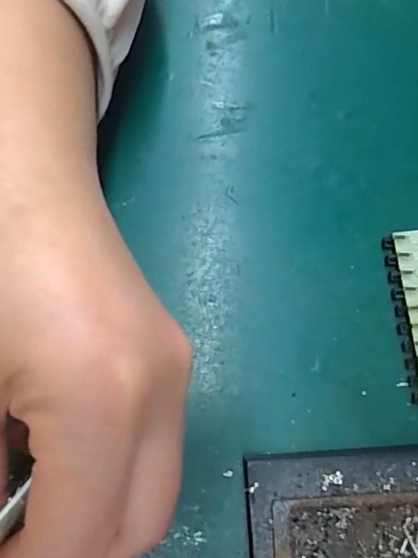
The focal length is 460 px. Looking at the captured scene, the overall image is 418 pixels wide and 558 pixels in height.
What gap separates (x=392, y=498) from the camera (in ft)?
0.564

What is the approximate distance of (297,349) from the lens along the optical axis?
0.662ft

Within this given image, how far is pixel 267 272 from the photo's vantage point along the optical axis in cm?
21.4

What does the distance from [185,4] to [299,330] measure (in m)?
0.175

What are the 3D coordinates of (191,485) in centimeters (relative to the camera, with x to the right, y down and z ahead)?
(-0.8, 8.7, 18.1)

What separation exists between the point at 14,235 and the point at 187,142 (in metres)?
0.137

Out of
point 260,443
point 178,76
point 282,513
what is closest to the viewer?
point 282,513

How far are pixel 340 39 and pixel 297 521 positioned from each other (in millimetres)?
234

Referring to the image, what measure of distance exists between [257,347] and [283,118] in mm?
113

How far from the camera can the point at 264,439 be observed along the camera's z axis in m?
0.188

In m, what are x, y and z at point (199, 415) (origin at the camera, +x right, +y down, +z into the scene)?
(-0.004, 0.059, 0.190)

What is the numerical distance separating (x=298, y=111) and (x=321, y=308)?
99 mm

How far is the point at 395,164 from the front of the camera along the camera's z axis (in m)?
0.234

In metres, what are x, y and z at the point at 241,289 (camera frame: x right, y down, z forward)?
(0.015, 0.006, 0.210)

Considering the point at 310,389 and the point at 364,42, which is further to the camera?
the point at 364,42

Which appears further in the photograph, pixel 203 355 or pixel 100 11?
pixel 203 355

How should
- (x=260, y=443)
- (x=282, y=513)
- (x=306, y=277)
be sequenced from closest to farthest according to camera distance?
(x=282, y=513), (x=260, y=443), (x=306, y=277)

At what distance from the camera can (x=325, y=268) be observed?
21.4cm

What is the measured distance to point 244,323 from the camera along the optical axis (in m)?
0.205

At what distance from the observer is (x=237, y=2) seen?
255mm

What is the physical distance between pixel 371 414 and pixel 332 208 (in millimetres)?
97

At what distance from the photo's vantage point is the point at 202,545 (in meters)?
0.174

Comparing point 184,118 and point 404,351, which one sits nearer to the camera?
point 404,351
